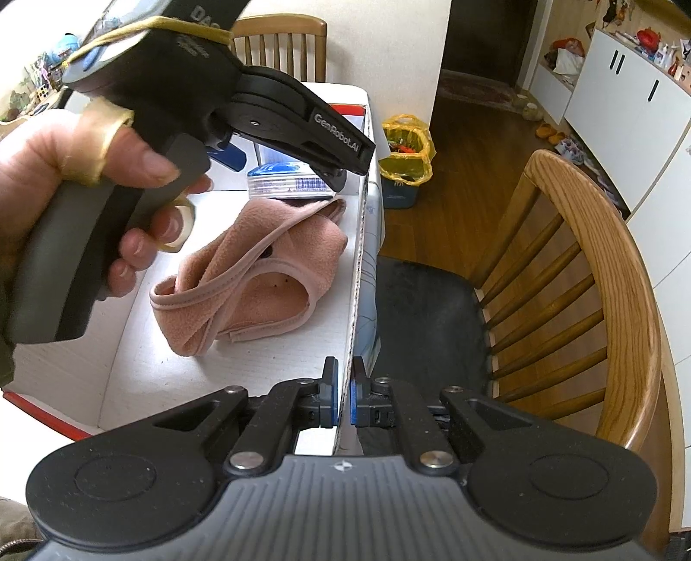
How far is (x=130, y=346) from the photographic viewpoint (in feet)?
0.73

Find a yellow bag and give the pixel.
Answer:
(406, 147)

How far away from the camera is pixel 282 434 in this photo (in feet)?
0.22

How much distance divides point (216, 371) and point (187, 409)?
0.526 ft

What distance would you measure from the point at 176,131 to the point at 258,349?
0.535ft

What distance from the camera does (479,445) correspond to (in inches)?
2.41

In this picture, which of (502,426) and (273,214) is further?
(273,214)

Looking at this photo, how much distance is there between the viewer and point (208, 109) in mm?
107

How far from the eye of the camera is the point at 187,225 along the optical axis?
0.15 m

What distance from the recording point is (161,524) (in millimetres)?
34

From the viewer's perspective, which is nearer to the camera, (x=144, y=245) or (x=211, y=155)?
(x=144, y=245)

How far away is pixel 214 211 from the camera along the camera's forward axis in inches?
11.52

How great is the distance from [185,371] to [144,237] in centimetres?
13.3

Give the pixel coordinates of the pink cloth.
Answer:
[259,276]

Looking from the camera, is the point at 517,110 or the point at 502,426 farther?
the point at 517,110

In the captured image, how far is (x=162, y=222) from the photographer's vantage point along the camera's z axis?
13.0 cm

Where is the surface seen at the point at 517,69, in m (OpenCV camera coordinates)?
(1.408, -1.890, 1.880)

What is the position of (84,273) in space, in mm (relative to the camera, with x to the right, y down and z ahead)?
(-112, -9, 100)

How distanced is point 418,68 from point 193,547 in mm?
1266
